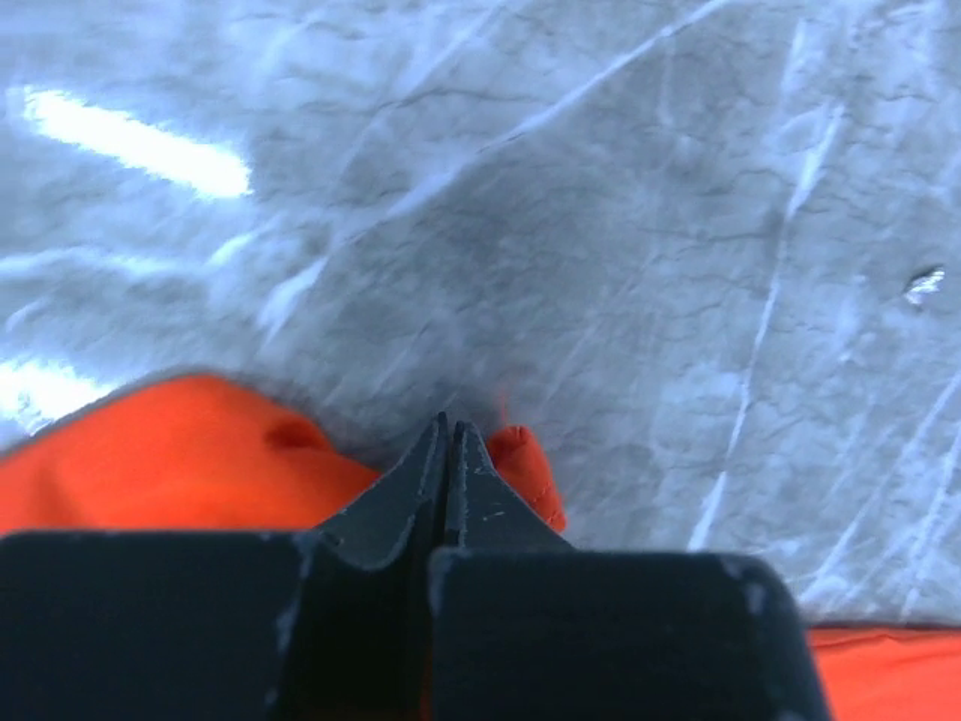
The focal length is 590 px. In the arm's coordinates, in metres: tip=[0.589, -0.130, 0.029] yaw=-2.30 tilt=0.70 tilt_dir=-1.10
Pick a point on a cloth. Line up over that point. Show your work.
Cloth: at (195, 451)
Spot straight below the gripper: (449, 426)
Gap right in the image ≈ -0.060 m
Gap up in the image ≈ 0.003 m
Image right, in the arm's axes = (cos(yaw), sin(yaw)) = (cos(-2.30), sin(-2.30)) = (-0.666, -0.746)
Image up, in the arm's axes = (-sin(yaw), cos(yaw)) = (0.746, -0.666)
Move = gap right × image right + gap up × image up = -0.060 × (-0.666, -0.746) + 0.003 × (0.746, -0.666) = (0.042, 0.043) m
Target = tip + move = (0.589, -0.130) + (0.042, 0.043) = (0.631, -0.087) m
Length of the move = √(0.042² + 0.043²) = 0.060 m
Already lined up (within 0.02 m)? 0.060 ≥ 0.02, so no
